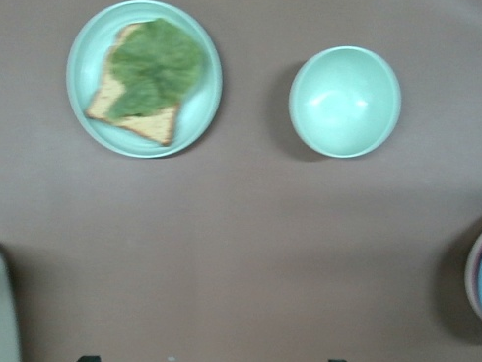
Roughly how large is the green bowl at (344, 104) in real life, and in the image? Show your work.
Real size: about 13.4 cm
Edge pixels: (344, 46), (344, 157)
Size in pixels = 157 - 46 = 111 px
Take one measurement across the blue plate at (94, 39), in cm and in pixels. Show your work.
Real size: about 20.3 cm
Edge pixels: (66, 78), (221, 78)
Size in pixels = 221 - 66 = 155 px
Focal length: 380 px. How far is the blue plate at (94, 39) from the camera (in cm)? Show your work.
Distance = focal length * real size / size in pixels = 380 * 20.3 / 155 = 49.8 cm
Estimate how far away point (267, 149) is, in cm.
53.4
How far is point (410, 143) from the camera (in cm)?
53.2
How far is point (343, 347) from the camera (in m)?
0.581
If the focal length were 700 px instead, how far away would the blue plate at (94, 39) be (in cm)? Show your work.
Distance = focal length * real size / size in pixels = 700 * 20.3 / 155 = 91.7 cm
